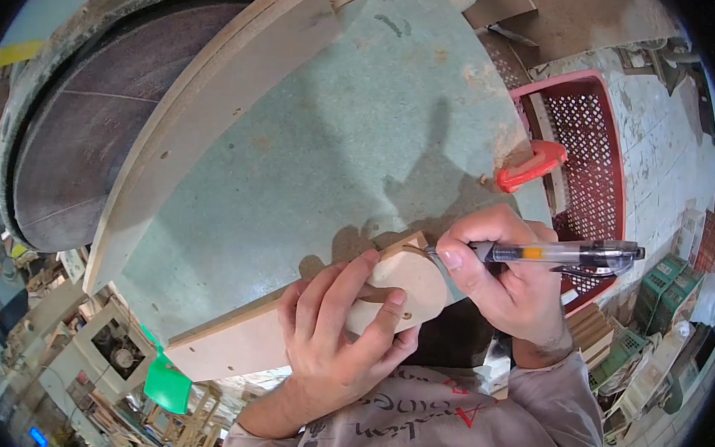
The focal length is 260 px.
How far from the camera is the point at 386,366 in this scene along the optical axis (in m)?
0.18

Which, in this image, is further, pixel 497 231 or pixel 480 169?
pixel 480 169

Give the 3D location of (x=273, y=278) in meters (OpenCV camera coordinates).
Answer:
(-0.069, 0.046, 0.202)

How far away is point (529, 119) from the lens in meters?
0.62

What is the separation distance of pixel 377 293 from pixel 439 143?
0.11m

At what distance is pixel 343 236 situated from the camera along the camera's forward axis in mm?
184

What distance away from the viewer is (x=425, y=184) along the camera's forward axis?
167 mm

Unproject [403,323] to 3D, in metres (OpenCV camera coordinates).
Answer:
(0.037, 0.078, 0.188)

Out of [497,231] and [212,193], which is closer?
[497,231]

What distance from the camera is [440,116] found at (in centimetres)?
15.0

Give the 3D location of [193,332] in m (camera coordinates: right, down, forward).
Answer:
(-0.196, 0.129, 0.241)

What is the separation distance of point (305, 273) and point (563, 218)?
98.2 cm

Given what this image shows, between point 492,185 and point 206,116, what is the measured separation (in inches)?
8.29

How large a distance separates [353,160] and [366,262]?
6.7 centimetres

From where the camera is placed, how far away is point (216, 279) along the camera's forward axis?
0.680ft

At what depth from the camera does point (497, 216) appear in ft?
0.38

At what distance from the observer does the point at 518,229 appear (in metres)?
0.11

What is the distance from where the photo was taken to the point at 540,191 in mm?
160

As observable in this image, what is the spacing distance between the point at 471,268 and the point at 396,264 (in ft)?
0.18

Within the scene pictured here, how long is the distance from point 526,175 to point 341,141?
12.5 centimetres
